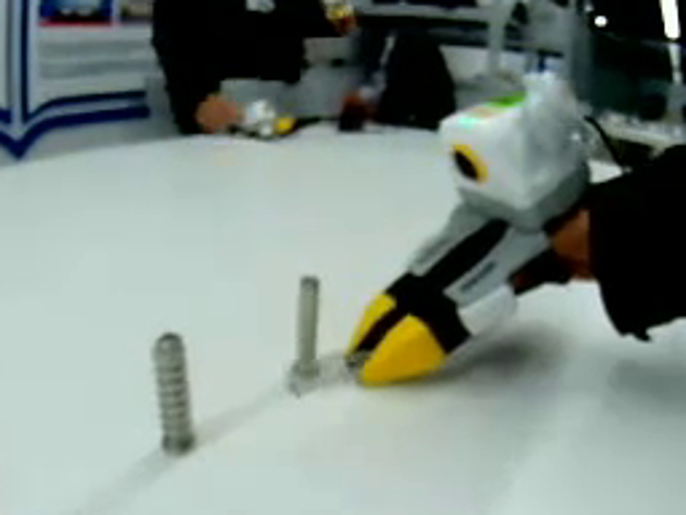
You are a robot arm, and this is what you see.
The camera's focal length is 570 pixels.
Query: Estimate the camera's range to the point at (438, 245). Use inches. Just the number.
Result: 14
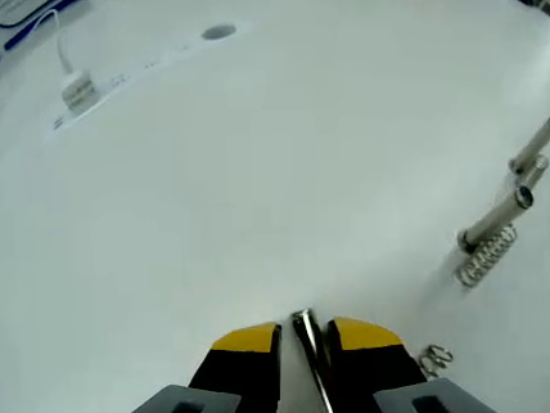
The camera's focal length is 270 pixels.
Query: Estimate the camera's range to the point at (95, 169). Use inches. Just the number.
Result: 7
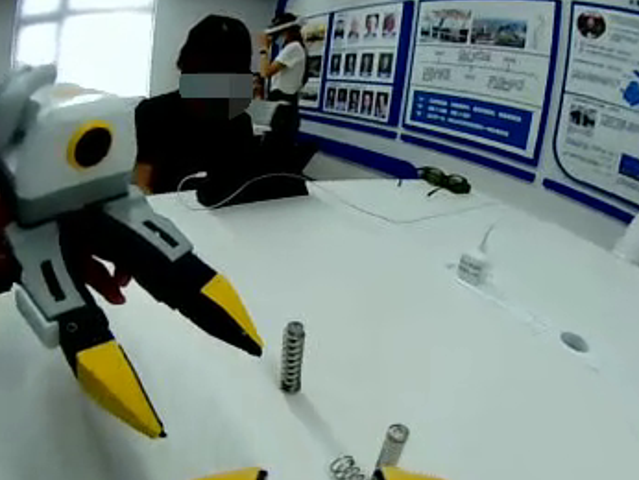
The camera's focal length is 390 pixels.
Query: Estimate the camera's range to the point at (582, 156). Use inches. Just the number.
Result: 69
